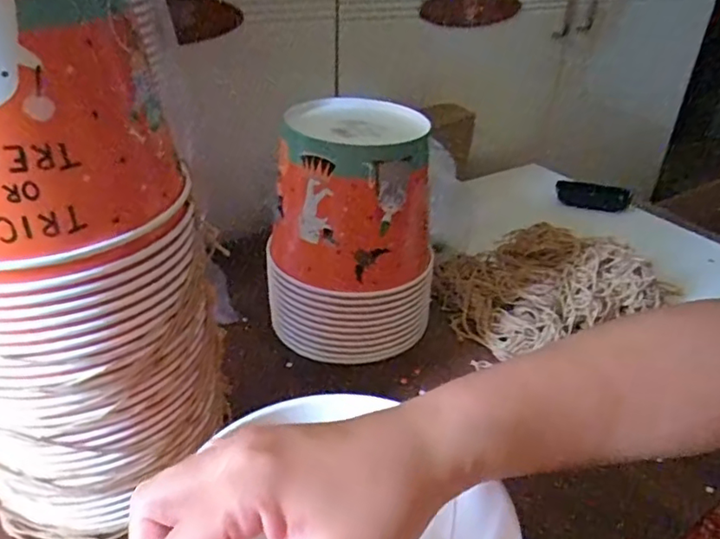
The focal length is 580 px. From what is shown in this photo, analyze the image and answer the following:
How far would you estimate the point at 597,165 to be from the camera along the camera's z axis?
1057mm

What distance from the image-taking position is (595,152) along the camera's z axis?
40.08 inches

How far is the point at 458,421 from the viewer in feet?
0.78

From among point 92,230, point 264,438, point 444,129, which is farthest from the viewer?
point 444,129

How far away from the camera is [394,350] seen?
57.7 cm

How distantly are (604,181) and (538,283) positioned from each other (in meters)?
0.57

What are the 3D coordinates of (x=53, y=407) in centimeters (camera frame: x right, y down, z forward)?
(-17.9, 8.2, 34.8)

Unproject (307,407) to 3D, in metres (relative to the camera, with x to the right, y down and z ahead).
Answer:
(-0.029, 0.078, 0.328)

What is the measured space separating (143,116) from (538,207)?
2.458ft

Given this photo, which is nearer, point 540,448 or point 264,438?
point 264,438

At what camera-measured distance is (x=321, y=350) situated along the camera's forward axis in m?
0.58

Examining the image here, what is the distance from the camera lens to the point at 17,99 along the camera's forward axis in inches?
10.67

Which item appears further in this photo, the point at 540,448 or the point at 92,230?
the point at 92,230

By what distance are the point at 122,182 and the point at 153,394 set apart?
14.1 cm

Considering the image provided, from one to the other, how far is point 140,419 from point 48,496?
0.263 feet

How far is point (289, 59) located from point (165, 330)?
596mm

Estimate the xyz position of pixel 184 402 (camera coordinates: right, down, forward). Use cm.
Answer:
(-12.2, 9.4, 41.0)

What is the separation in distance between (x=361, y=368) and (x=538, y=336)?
182 mm

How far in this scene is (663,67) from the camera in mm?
768

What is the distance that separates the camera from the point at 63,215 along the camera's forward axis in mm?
302

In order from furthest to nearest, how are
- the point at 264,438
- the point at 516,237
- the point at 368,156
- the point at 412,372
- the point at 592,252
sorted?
1. the point at 516,237
2. the point at 592,252
3. the point at 412,372
4. the point at 368,156
5. the point at 264,438

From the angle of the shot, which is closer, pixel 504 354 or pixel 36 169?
pixel 36 169

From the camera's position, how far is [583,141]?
98.5cm
